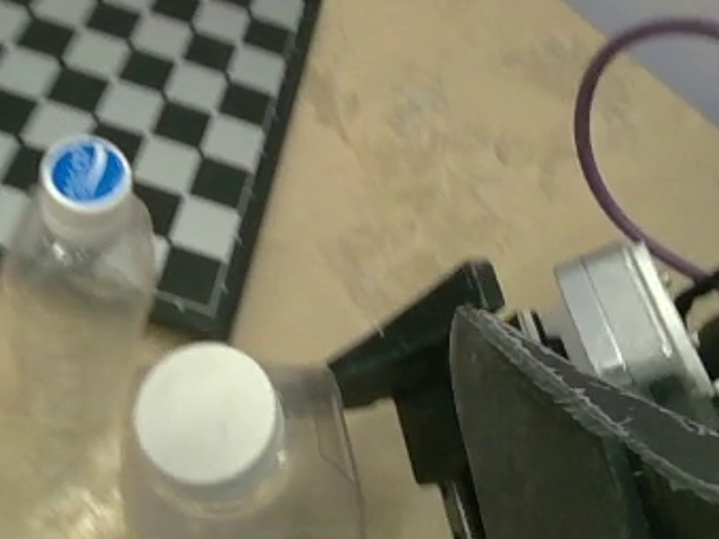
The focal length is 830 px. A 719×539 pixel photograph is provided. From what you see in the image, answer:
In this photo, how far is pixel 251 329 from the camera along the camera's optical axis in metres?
0.494

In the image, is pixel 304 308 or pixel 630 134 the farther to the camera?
pixel 630 134

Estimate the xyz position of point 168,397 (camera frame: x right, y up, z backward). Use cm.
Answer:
(-5.2, -3.5, -22.4)

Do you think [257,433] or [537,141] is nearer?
[257,433]

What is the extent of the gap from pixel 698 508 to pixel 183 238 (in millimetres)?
435

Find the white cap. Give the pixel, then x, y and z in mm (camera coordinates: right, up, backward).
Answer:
(206,410), at (-41, -37, -223)

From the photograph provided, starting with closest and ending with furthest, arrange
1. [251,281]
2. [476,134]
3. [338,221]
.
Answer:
[251,281]
[338,221]
[476,134]

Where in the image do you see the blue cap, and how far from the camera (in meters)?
(85, 172), 0.265 meters

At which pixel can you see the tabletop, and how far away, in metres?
[454, 94], 0.657 metres

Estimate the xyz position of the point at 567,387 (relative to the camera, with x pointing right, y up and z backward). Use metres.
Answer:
(0.025, -0.014, -0.108)

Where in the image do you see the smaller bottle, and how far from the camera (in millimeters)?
[73, 308], 303 millimeters

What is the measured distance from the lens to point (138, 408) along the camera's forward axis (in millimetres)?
222

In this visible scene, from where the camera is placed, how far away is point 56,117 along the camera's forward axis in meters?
0.496

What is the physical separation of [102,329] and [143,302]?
0.019m

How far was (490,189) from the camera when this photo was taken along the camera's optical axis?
0.617 m

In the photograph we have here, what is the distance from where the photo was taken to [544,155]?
0.653m

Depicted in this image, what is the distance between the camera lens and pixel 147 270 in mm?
318

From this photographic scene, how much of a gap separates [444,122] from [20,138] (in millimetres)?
315

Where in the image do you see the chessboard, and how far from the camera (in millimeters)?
(30,71), 508 millimeters

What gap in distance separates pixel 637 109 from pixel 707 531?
2.292ft

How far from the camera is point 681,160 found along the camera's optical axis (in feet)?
2.305

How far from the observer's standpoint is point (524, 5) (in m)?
0.749
